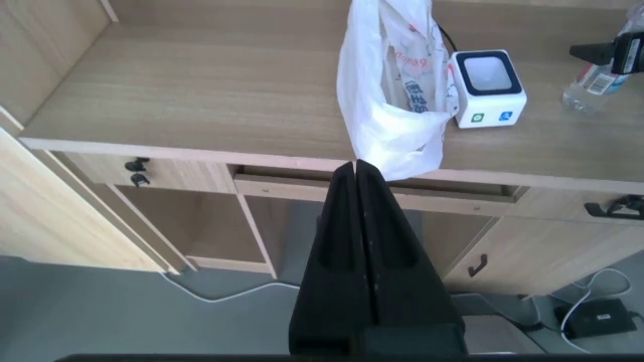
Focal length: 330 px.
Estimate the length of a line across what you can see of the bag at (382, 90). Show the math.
True size ≈ 18.6 cm
Edges: (337, 90), (456, 90)
Size in pixels = 456 - 337 = 119 px
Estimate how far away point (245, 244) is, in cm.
109.2
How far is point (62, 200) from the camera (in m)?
0.714
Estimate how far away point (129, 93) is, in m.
0.585
